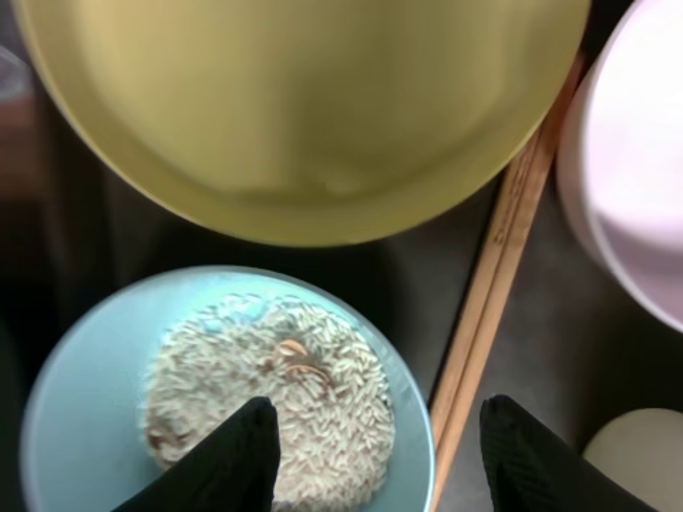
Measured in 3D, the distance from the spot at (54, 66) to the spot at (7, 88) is 37 mm.
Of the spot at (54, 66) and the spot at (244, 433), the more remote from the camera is the spot at (54, 66).
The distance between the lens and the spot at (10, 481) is 191 mm.
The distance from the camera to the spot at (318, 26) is 171 mm.
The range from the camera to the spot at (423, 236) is 176 mm.
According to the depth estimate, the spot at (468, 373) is 174 mm from the camera.
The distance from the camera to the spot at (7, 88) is 179 mm.
